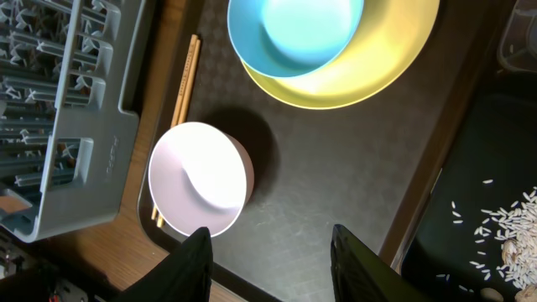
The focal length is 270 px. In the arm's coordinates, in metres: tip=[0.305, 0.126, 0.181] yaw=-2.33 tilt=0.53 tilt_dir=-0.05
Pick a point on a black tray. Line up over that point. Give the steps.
Black tray: at (336, 156)
Where the gripper would land: (335, 179)
Error right in the image: about 0.001 m
Error up in the image: about 0.023 m
Image right, in the arm's axes = (cos(yaw), sin(yaw)) = (cos(-2.33), sin(-2.33)) = (-0.688, -0.725)
Image up, in the arm's axes = (-sin(yaw), cos(yaw)) = (0.725, -0.688)
Move = error right * image right + error up * image up = 0.001 * (-0.688, -0.725) + 0.023 * (0.725, -0.688) = (0.016, -0.017) m
New position = tip + move = (0.305, 0.126) + (0.016, -0.017) = (0.321, 0.109) m
Length of the move = sqrt(0.016^2 + (-0.017)^2) = 0.023 m
Lined up before moving (within 0.02 m)? 0.023 >= 0.02, so no
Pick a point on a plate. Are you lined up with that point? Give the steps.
Plate: at (387, 44)
Where the gripper would land: (335, 179)
Error right in the image: about 0.045 m
Error up in the image: about 0.125 m
Image right, in the arm's axes = (cos(yaw), sin(yaw)) = (cos(-2.33), sin(-2.33)) = (-0.688, -0.725)
Image up, in the arm's axes = (-sin(yaw), cos(yaw)) = (0.725, -0.688)
Move = error right * image right + error up * image up = 0.045 * (-0.688, -0.725) + 0.125 * (0.725, -0.688) = (0.060, -0.119) m
New position = tip + move = (0.305, 0.126) + (0.060, -0.119) = (0.365, 0.007) m
Length of the move = sqrt(0.060^2 + (-0.119)^2) = 0.133 m
Lined up (within 0.02 m)? 0.133 >= 0.02, so no
